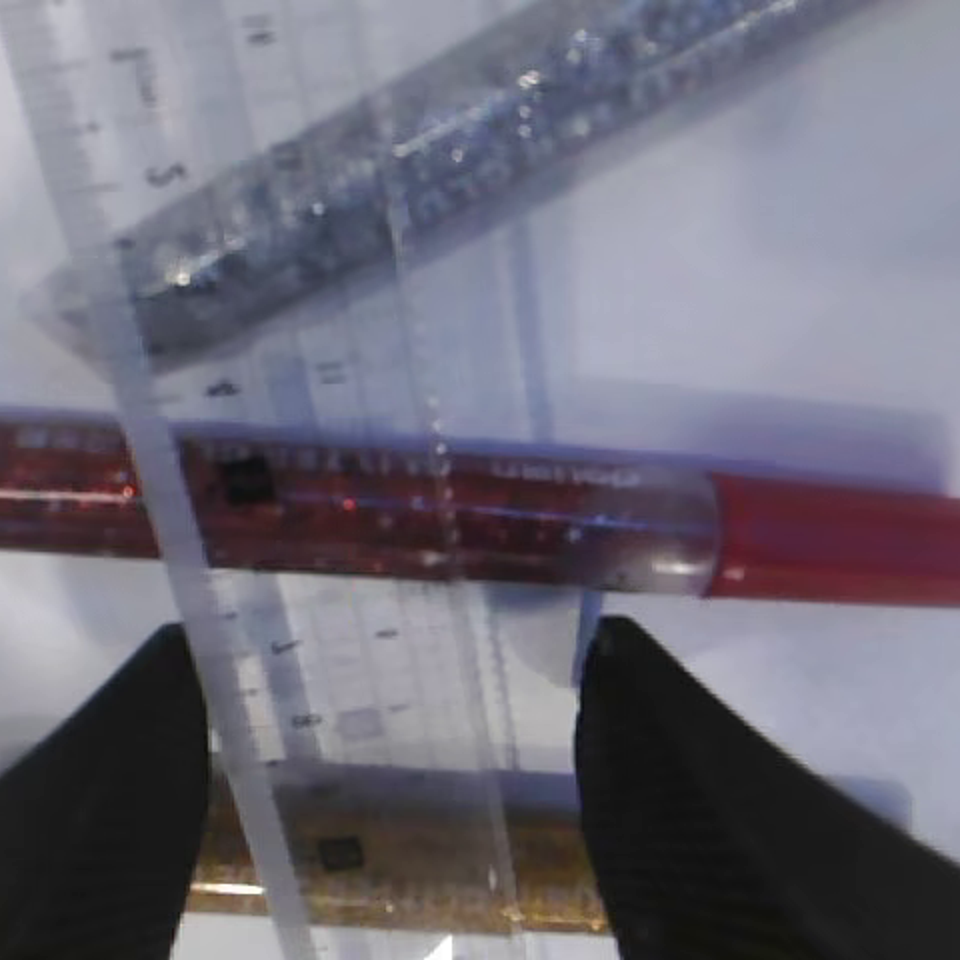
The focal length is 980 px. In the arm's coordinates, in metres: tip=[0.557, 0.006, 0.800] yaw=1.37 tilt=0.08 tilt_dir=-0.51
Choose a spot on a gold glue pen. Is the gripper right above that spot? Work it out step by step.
Gold glue pen: at (373, 869)
Where the gripper would land: (386, 646)
Error right in the picture ≈ -0.002 m
Error up in the picture ≈ -0.027 m
Picture right, in the arm's axes = (cos(yaw), sin(yaw)) = (cos(1.37), sin(1.37)) = (0.199, 0.980)
Picture up, in the arm's axes = (-sin(yaw), cos(yaw)) = (-0.980, 0.199)
Move = error right × picture right + error up × picture up = -0.002 × (0.199, 0.980) + (-0.027) × (-0.980, 0.199) = (0.026, -0.007) m
Goal = tip + move = (0.557, 0.006) + (0.026, -0.007) = (0.583, -0.001) m
Length of the move = √(0.026² + (-0.007)²) = 0.027 m
Lined up (within 0.02 m)? 0.027 ≥ 0.02, so no
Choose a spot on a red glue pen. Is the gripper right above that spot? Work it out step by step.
Red glue pen: at (835, 543)
Where the gripper would land: (386, 646)
Error right in the picture ≈ 0.048 m
Error up in the picture ≈ 0.021 m
Picture right, in the arm's axes = (cos(yaw), sin(yaw)) = (cos(1.37), sin(1.37)) = (0.199, 0.980)
Picture up, in the arm's axes = (-sin(yaw), cos(yaw)) = (-0.980, 0.199)
Move = error right × picture right + error up × picture up = 0.048 × (0.199, 0.980) + 0.021 × (-0.980, 0.199) = (-0.011, 0.051) m
Goal = tip + move = (0.557, 0.006) + (-0.011, 0.051) = (0.546, 0.057) m
Length of the move = √((-0.011)² + 0.051²) = 0.052 m
Lined up (within 0.02 m)? 0.052 ≥ 0.02, so no
